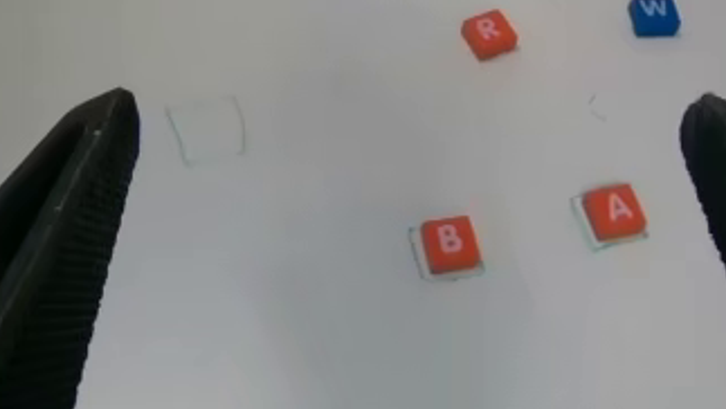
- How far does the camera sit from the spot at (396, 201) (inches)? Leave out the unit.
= 18.7
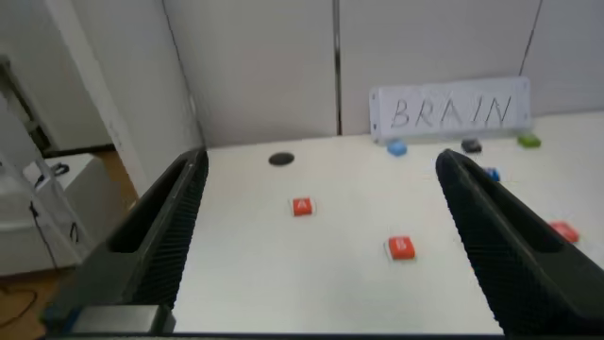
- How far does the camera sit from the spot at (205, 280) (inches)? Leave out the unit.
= 16.9
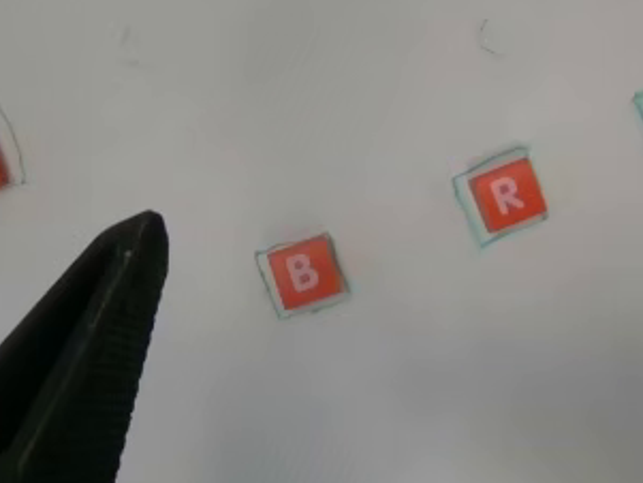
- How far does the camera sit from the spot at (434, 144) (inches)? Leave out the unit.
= 14.1
